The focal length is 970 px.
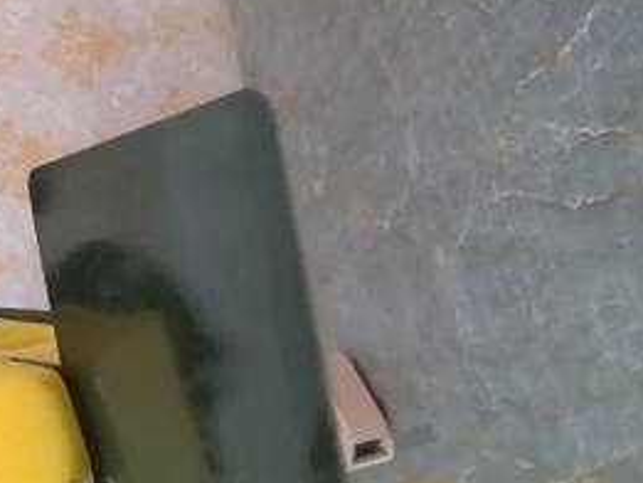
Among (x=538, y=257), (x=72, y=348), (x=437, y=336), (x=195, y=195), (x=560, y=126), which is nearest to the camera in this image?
(x=195, y=195)

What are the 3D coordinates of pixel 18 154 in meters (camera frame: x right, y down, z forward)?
(-0.213, -0.061, 0.655)

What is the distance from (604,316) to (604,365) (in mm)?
18

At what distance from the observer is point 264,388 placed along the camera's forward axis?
92 millimetres

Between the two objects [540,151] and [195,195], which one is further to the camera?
[540,151]

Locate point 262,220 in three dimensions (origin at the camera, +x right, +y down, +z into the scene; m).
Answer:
(-0.005, -0.002, 0.088)

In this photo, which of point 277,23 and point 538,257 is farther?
point 277,23

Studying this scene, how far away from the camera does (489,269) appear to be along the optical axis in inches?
14.85

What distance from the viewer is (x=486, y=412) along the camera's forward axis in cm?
41.1

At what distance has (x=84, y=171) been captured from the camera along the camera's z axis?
108 mm

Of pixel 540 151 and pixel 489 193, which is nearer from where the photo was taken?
pixel 540 151

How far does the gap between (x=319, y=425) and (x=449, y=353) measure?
1.137 ft

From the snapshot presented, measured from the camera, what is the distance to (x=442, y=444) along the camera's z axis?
465mm

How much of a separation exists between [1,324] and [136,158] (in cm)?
7.8

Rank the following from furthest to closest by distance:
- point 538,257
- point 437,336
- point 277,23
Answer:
point 277,23
point 437,336
point 538,257

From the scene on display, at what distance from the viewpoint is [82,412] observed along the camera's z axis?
0.118 meters

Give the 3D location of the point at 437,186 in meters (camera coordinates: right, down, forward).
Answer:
(0.046, -0.023, 0.400)

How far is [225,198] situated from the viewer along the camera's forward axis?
9.0cm

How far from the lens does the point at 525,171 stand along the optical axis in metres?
0.335

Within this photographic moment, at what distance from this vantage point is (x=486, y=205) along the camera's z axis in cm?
36.7

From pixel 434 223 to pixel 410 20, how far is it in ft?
0.277

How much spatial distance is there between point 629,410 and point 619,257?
5.0 cm

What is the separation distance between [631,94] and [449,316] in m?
0.166
